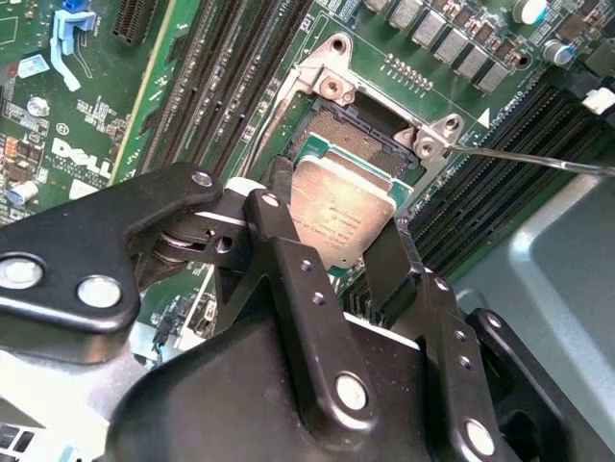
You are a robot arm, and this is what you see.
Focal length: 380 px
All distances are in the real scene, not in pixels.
Between the point at (408, 383) and the point at (80, 71), the distance is 159 millimetres.
Between the point at (426, 50) and the point at (98, 175), the distance is 149 millimetres.
Between the point at (77, 29) and the point at (45, 242), the distance is 115 millimetres.
How much farther the point at (98, 175) is than the point at (408, 383) from the camera: 95 millimetres.
The z-distance from the camera to the point at (270, 299) is 85 millimetres.
